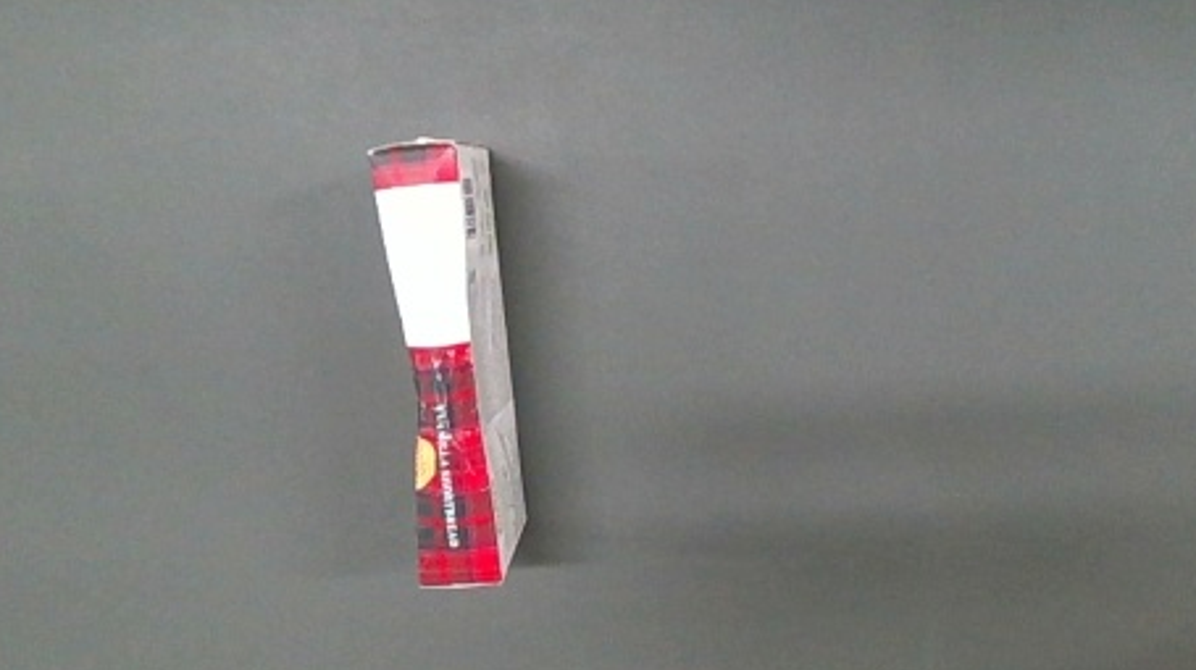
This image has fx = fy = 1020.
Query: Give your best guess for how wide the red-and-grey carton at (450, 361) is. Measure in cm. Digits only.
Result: 4.5
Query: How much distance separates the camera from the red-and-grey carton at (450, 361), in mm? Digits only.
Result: 470
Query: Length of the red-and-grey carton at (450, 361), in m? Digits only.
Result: 0.213
